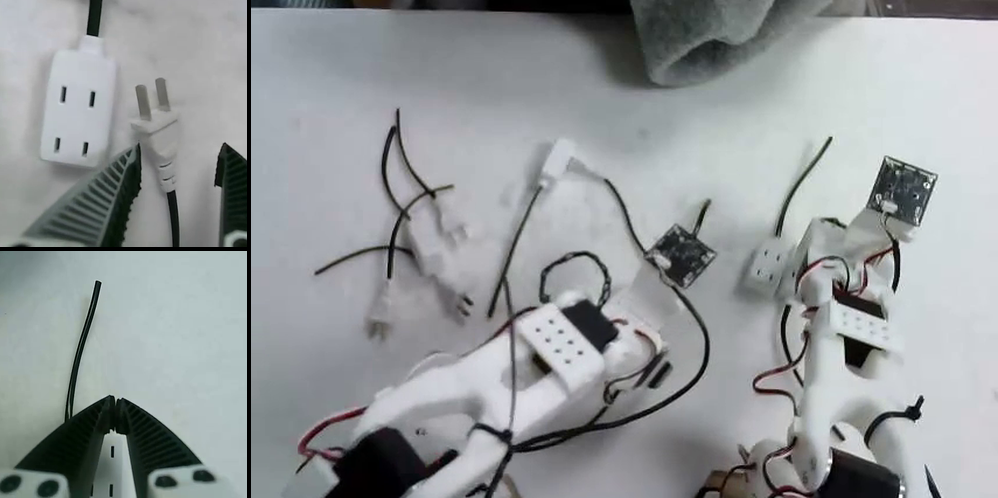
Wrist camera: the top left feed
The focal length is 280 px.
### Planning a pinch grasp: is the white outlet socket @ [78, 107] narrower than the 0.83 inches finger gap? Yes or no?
No.

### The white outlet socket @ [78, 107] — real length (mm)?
Around 63 millimeters, longest side.

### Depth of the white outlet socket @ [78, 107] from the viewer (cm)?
About 13.6 centimeters from the camera.

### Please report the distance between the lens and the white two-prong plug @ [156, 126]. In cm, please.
Close to 13.7 centimeters.

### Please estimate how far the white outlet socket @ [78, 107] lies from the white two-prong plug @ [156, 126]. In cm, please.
Just about 3.9 centimeters.

